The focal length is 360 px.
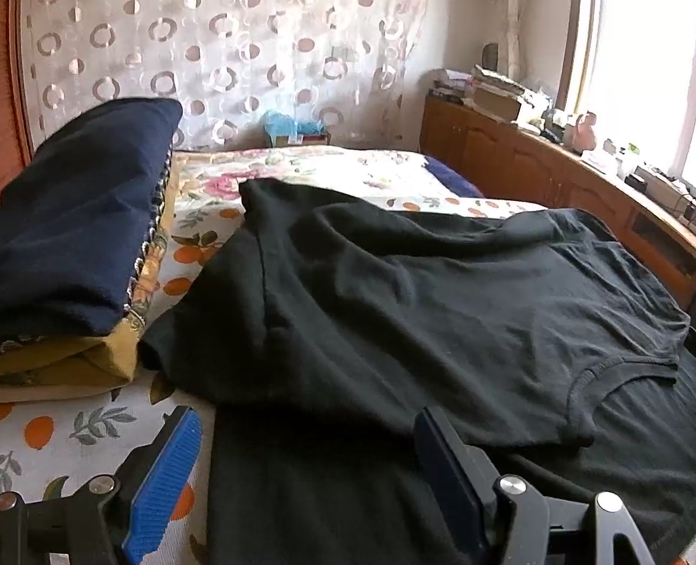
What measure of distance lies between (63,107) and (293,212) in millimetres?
1918

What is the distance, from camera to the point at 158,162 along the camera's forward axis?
0.704 ft

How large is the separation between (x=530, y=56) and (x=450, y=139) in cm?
80.0

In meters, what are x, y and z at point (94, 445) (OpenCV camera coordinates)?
(-0.119, 0.075, 0.129)

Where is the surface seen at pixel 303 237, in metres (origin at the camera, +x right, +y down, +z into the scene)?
(-0.032, -0.033, 0.262)

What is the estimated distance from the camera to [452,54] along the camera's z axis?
1954mm

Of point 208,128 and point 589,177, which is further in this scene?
point 208,128

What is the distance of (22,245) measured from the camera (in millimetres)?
124

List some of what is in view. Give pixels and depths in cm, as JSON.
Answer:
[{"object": "floral bedsheet", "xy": [92, 433], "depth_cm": 13.3}, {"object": "navy garment", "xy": [44, 233], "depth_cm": 13.7}, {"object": "black T-shirt", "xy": [434, 303], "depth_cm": 25.0}]

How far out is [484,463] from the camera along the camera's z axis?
0.08 meters

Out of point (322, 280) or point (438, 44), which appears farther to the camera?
point (438, 44)

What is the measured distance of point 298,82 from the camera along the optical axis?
5.778 ft

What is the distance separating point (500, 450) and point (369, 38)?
2.15m

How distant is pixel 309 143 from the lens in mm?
1741

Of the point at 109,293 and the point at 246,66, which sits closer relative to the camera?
the point at 109,293

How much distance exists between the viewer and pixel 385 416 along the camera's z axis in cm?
15.7

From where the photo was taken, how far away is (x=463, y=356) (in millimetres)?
209

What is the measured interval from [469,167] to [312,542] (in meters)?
2.04
